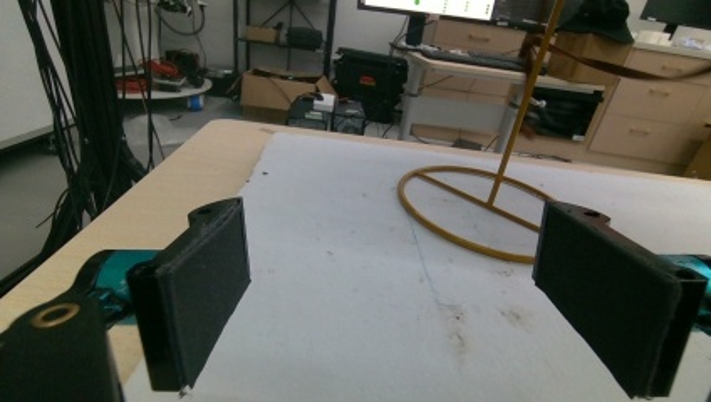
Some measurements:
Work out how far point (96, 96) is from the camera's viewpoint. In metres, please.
Its depth is about 1.005 m.
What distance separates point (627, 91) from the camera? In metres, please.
Roughly 2.506 m from the viewpoint.
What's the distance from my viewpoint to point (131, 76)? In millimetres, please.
About 2298 mm from the camera.
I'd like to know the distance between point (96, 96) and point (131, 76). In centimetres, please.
Looks like 155.6 cm.
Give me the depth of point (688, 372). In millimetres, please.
Maybe 188 mm.
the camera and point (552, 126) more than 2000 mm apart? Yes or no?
yes
